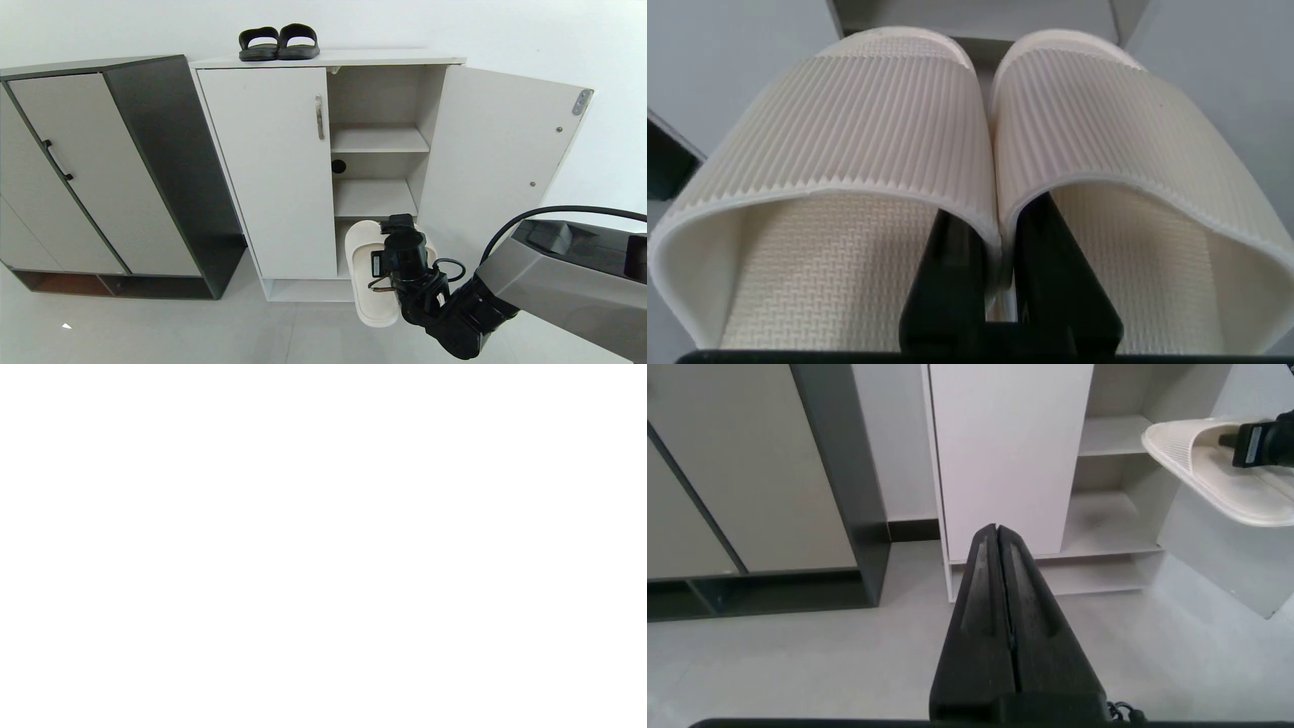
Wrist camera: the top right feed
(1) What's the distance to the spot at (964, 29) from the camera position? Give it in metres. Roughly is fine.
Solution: 0.39 m
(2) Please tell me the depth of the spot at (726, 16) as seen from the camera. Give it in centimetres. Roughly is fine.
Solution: 22 cm
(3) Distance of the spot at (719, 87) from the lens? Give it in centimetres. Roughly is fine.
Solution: 26 cm
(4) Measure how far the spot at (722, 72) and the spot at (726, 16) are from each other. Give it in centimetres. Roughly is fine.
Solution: 5 cm
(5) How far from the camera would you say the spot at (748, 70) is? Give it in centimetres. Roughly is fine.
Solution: 25 cm
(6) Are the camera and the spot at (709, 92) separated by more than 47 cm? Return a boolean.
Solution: false
